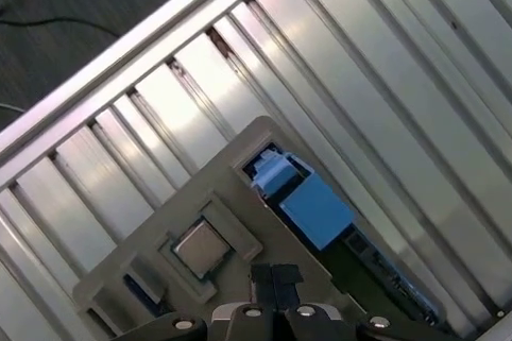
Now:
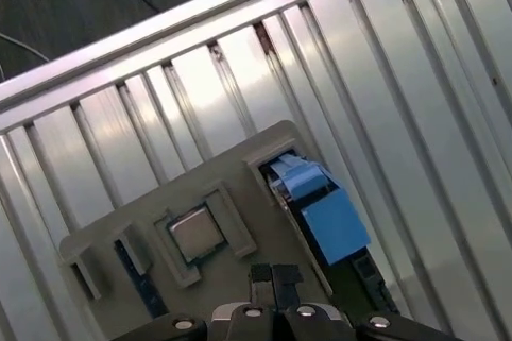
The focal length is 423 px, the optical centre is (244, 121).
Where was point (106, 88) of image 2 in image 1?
[79, 130]
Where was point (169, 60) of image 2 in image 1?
[133, 86]
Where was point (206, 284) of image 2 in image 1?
[222, 295]
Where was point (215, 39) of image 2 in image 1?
[172, 55]
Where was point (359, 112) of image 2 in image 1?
[330, 89]
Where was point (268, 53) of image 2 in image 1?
[227, 55]
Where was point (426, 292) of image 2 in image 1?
[440, 247]
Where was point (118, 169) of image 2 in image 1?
[111, 206]
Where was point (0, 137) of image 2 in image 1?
out of view
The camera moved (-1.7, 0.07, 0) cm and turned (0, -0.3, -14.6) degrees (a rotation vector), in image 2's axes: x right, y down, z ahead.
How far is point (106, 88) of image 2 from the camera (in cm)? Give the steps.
Match in image 1: (79, 130)
Lens distortion: small
With the camera's turn undone = (79, 130) rotated by (0, 0.3, 14.6) degrees = (85, 88)
Shift in x = 85 - 106 = -21 px
Pixels from centre = 85 - 244 = -159 px
Depth = (focal length × move right - pixels from centre × move ahead) / shift = (423 × (-1.7) - (-159) × 0) / (-21) = (-719.1 - 0) / (-21) = -719.1 / (-21) = 34.2 cm
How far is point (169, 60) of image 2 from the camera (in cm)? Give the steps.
Match in image 1: (133, 86)
Lens distortion: small
With the camera's turn undone = (133, 86) rotated by (0, 0.3, 14.6) degrees = (148, 60)
Shift in x = 148 - 169 = -21 px
Pixels from centre = 148 - 244 = -96 px
Depth = (focal length × move right - pixels from centre × move ahead) / shift = (423 × (-1.7) - (-96) × 0) / (-21) = (-719.1 - 0) / (-21) = -719.1 / (-21) = 34.2 cm
